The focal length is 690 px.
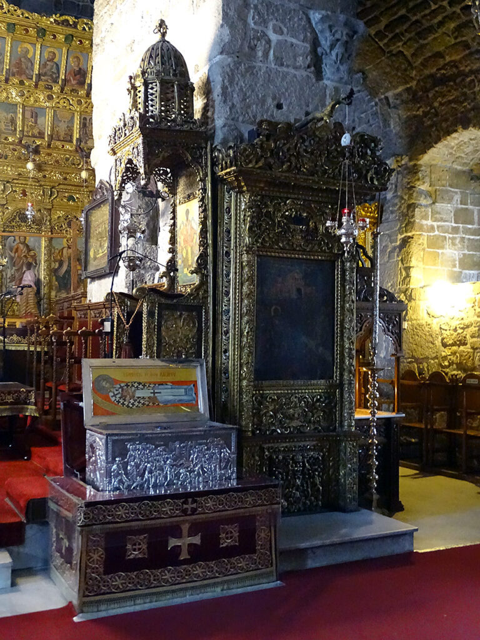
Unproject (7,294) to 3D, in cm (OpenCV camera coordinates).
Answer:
(-210, -23, 622)

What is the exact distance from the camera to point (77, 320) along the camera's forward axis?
7.29 metres

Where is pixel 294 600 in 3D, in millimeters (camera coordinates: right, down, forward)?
(262, 1348, 3299)

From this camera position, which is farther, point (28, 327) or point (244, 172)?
point (28, 327)

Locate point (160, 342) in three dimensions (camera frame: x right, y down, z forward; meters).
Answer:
(-0.48, 0.13, 4.11)

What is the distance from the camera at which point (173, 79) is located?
13.8 feet

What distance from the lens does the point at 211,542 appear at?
3.42 meters

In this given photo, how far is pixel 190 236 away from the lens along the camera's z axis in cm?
455

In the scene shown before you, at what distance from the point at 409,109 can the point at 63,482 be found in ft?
16.7

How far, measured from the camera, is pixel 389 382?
20.4 ft

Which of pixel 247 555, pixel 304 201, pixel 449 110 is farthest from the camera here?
pixel 449 110

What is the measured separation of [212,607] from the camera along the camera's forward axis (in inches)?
126

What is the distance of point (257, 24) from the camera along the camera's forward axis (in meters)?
4.53

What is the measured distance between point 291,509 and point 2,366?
379 centimetres

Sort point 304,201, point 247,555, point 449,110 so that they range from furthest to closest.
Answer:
1. point 449,110
2. point 304,201
3. point 247,555

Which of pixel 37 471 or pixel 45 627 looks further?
pixel 37 471

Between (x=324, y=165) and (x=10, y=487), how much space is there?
109 inches

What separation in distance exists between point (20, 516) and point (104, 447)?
33.7 inches

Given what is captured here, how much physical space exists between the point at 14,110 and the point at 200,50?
23.3 feet

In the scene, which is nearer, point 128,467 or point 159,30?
point 128,467

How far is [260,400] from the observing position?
4.23 metres

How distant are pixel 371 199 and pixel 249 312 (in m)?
1.19

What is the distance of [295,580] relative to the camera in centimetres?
359
